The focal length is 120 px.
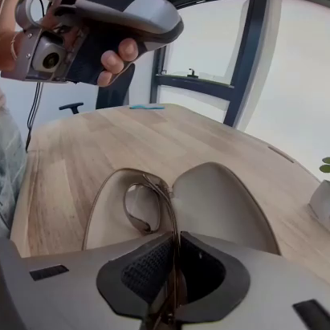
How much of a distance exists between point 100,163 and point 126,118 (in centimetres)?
26.8

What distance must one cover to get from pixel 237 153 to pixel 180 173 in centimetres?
20.1

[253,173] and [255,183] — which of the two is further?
[253,173]

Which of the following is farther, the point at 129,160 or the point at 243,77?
the point at 243,77

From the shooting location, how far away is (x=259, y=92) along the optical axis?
0.588 meters

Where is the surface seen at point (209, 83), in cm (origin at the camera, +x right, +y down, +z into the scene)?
(31.6, -60.1, 76.8)

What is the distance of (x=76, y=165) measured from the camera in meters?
0.205

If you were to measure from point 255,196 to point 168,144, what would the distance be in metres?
0.218

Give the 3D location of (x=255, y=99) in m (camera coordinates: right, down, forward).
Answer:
(0.586, -0.444, 0.628)

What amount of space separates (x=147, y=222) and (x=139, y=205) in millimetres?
24

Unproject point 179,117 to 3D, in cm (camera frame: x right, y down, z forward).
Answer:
(5.9, -20.0, 49.2)

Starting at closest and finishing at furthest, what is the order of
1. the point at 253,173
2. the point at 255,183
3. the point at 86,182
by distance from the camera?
the point at 86,182
the point at 255,183
the point at 253,173

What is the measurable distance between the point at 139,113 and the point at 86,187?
402mm

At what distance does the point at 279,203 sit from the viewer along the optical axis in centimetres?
16.6

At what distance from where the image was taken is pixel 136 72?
1043mm

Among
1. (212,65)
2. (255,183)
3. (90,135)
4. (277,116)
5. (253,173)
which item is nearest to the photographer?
(255,183)

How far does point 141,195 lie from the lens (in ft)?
0.487

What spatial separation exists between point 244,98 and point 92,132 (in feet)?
2.741

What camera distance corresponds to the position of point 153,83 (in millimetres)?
1177

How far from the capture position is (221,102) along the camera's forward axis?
0.779 meters

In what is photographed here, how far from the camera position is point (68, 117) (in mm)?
430

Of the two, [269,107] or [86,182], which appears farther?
[269,107]

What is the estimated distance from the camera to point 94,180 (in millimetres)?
180
